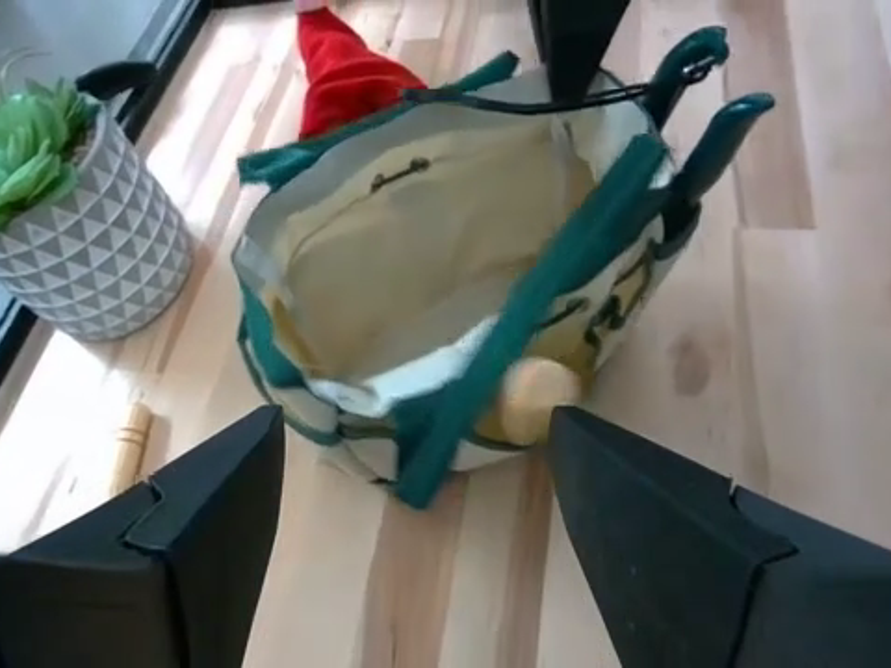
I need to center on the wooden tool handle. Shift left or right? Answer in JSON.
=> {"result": "right"}
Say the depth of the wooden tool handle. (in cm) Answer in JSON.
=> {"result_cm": 21.0}
